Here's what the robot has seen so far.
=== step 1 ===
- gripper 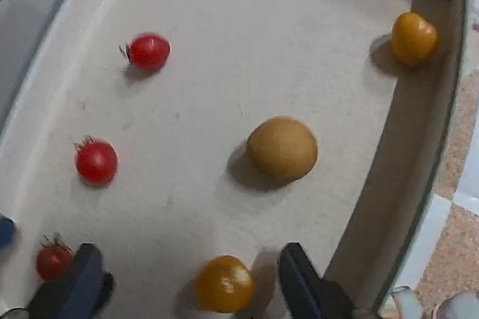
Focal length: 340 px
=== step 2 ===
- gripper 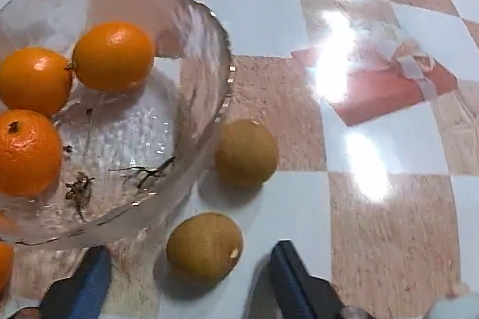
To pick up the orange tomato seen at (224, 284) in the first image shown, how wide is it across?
approx. 2.4 centimetres
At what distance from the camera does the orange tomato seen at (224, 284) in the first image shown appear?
approx. 12.1 centimetres
